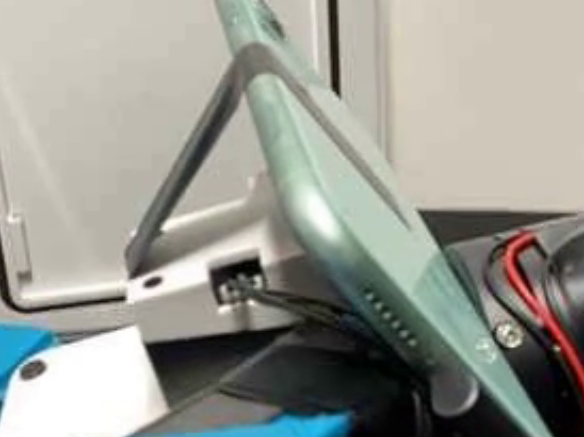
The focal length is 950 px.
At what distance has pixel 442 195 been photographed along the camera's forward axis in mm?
736

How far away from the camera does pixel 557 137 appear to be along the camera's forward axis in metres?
0.71

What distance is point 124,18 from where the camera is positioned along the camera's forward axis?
0.54m

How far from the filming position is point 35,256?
0.58 meters

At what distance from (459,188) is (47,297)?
0.32m

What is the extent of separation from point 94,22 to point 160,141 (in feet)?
0.26

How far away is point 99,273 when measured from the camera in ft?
1.93

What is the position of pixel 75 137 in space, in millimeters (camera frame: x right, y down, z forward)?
(-128, -48, 556)

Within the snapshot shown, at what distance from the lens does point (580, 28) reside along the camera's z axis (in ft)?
2.20

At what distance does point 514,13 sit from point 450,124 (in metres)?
0.09

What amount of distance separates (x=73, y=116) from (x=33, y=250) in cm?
8.9

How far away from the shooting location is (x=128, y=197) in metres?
0.57

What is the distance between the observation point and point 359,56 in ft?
1.89

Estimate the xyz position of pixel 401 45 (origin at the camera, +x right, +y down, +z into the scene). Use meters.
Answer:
(0.077, -0.122, 0.679)

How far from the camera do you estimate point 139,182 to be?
572 millimetres

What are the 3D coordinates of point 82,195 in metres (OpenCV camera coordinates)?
(-0.127, -0.014, 0.569)
